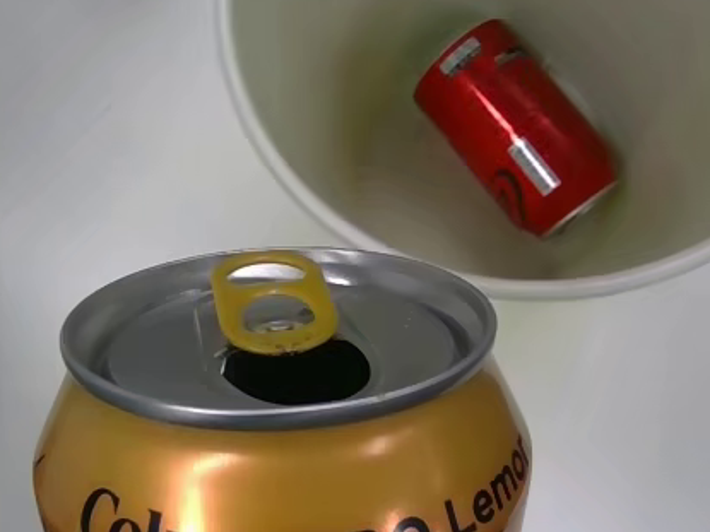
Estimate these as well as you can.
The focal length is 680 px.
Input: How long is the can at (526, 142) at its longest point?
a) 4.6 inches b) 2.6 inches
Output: a
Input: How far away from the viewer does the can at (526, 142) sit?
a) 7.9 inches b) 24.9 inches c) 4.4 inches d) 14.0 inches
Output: d
